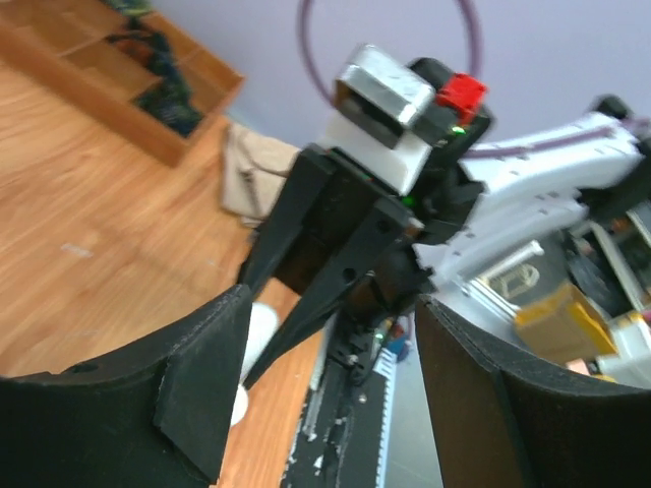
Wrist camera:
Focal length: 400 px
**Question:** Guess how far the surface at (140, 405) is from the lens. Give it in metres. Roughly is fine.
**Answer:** 0.07 m

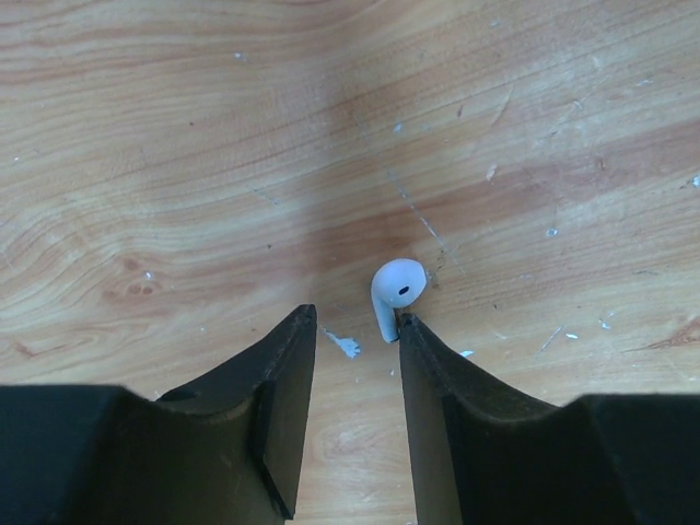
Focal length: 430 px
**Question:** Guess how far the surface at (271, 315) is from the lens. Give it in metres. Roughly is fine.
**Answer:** 0.16 m

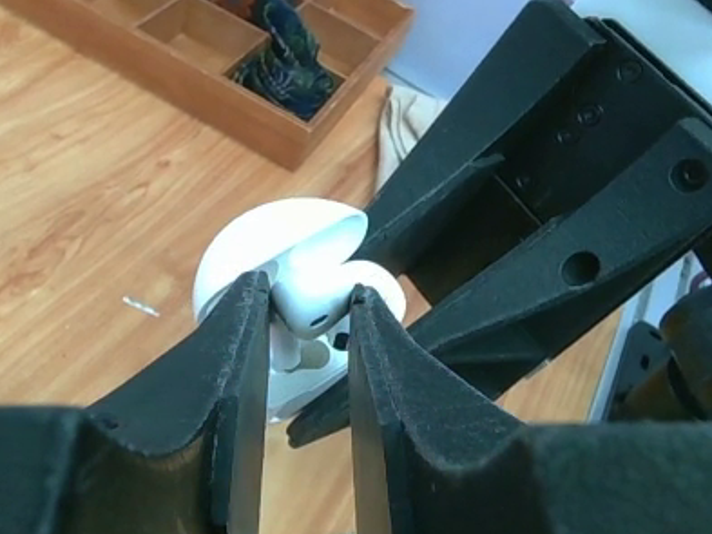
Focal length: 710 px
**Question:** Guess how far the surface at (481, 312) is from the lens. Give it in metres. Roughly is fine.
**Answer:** 0.17 m

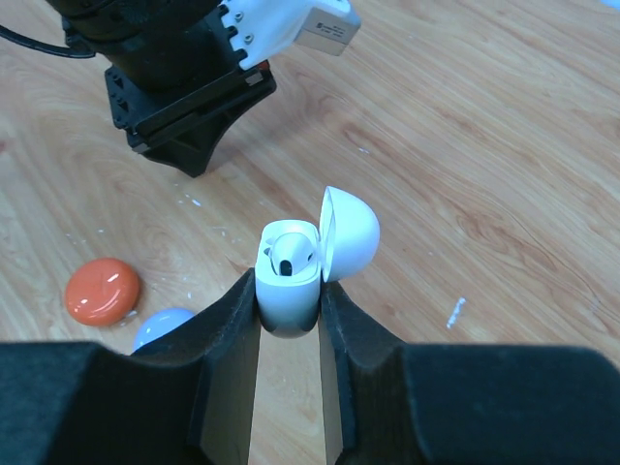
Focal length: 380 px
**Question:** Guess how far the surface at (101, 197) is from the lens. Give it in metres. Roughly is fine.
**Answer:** 0.32 m

